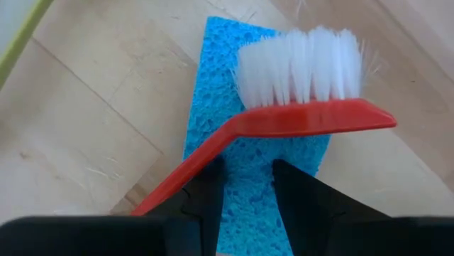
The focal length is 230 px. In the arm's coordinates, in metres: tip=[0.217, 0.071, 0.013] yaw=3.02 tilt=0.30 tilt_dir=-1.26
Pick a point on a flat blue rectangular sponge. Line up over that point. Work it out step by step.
Flat blue rectangular sponge: at (247, 171)
Where the gripper would land: (250, 167)
Offset right in the image ~ -0.001 m
Offset up in the image ~ -0.001 m
Image right, in the arm's axes = (cos(yaw), sin(yaw)) = (cos(3.02), sin(3.02)) = (-0.993, 0.121)
Image up, in the arm's axes = (-sin(yaw), cos(yaw)) = (-0.121, -0.993)
Move = offset right * image right + offset up * image up = -0.001 * (-0.993, 0.121) + (-0.001) * (-0.121, -0.993) = (0.001, 0.001) m
Target = tip + move = (0.217, 0.071) + (0.001, 0.001) = (0.218, 0.072) m
Length of the move = sqrt(0.001**2 + 0.001**2) = 0.001 m
Lined up before moving (within 0.02 m)? 0.001 < 0.02, so yes
